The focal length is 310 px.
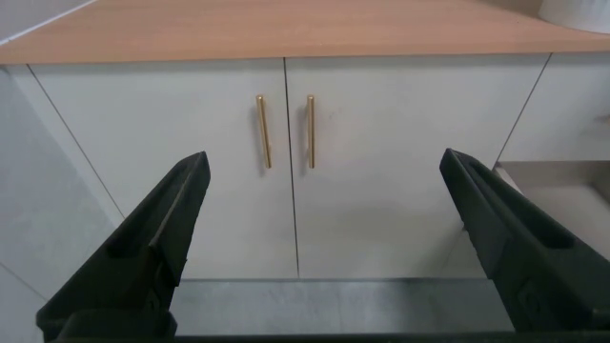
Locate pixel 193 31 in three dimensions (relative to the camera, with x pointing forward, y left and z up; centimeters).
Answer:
(50.9, 18.2, 23.9)

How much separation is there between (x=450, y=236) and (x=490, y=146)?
297 millimetres

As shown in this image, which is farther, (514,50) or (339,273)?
(339,273)

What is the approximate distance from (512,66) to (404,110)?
175 mm

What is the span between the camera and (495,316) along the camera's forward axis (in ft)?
3.17

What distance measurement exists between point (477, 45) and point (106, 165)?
691 mm

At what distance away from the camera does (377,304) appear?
1.00 m

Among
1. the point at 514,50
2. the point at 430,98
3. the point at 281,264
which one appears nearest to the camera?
the point at 514,50

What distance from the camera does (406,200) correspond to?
27.84 inches

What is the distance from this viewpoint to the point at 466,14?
1.921ft

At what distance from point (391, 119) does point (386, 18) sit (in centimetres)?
18.7

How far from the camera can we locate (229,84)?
50.1cm

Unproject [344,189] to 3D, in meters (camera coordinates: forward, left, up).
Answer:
(0.680, -0.088, -0.027)

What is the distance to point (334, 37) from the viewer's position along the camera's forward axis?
0.47 m

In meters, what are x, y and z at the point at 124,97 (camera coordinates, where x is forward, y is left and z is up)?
(0.515, 0.300, 0.133)

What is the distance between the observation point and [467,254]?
84.6 cm

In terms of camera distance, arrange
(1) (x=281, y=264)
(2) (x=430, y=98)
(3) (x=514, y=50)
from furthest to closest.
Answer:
(1) (x=281, y=264)
(2) (x=430, y=98)
(3) (x=514, y=50)

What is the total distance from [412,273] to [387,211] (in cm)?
32.1

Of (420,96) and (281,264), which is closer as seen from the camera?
(420,96)

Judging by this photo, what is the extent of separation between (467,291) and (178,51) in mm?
1088

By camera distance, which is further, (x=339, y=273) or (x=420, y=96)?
(x=339, y=273)

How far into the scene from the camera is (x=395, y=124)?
22.14 inches

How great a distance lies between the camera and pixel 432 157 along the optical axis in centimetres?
61.9
